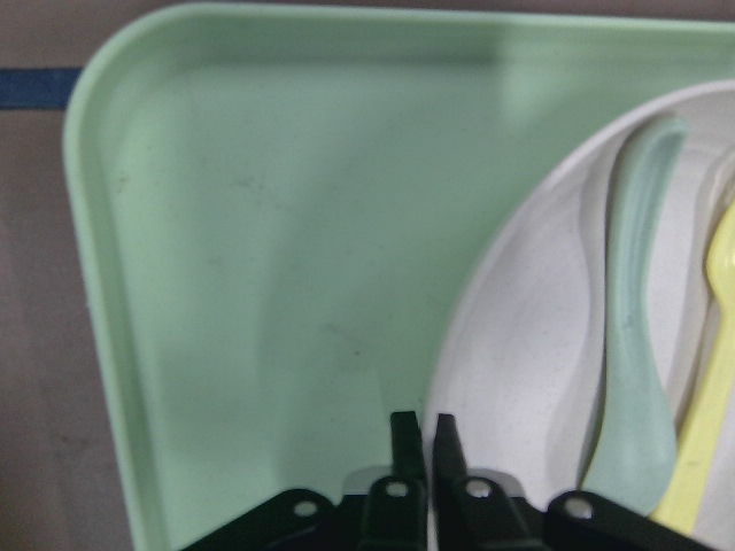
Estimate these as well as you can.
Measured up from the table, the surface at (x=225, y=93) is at zero centimetres.
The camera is fifteen centimetres above the table.
